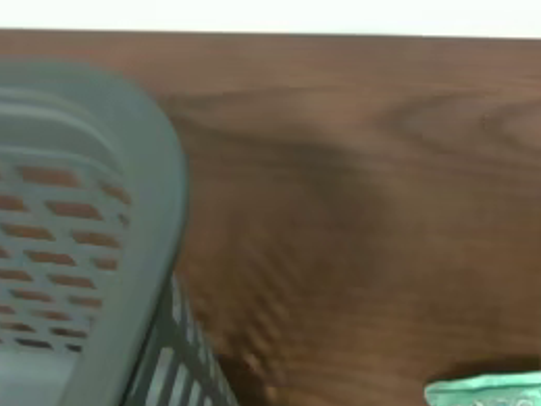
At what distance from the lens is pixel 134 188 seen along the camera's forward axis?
233 millimetres

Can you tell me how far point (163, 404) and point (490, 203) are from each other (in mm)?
327

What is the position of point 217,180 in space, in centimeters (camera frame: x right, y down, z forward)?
(-4.1, -1.8, 58.7)

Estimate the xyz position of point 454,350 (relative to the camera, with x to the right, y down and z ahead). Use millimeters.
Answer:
(128, 104, 457)

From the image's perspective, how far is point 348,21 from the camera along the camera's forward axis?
63.5 cm

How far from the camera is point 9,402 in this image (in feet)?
1.667

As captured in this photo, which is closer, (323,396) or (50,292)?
(50,292)

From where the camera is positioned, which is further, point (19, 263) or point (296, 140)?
point (296, 140)

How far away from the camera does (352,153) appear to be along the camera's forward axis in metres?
0.571

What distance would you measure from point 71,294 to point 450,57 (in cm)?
38.3

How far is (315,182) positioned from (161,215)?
34.7 centimetres

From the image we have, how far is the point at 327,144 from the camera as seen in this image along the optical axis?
58.2 centimetres

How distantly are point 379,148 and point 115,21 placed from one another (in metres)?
0.298

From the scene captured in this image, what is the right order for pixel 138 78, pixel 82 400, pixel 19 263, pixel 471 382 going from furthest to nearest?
pixel 138 78, pixel 471 382, pixel 19 263, pixel 82 400

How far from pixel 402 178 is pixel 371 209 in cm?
3.8

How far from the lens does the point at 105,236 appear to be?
36.0cm

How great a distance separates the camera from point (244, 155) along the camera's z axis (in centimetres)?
59.4

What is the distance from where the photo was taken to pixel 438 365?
0.455 metres

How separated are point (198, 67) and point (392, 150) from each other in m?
0.206

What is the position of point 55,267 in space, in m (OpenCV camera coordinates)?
(-0.108, 0.034, 0.379)

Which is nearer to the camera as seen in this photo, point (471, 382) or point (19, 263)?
point (19, 263)

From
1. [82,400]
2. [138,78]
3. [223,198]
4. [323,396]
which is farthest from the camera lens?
[138,78]

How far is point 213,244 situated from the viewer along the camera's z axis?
55.3 centimetres
